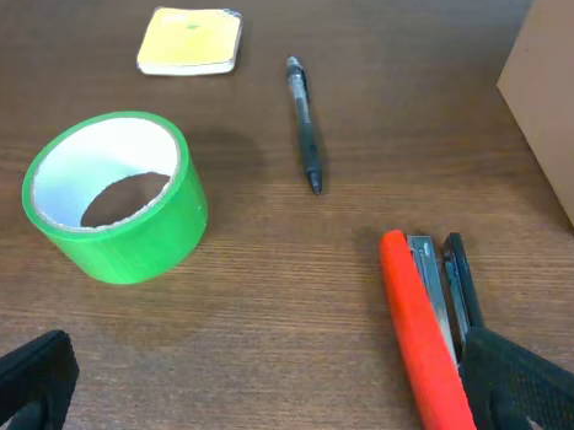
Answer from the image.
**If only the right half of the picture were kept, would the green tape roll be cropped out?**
Yes

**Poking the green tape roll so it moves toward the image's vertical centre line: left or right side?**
Left

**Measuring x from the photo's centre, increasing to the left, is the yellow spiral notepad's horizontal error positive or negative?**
Positive

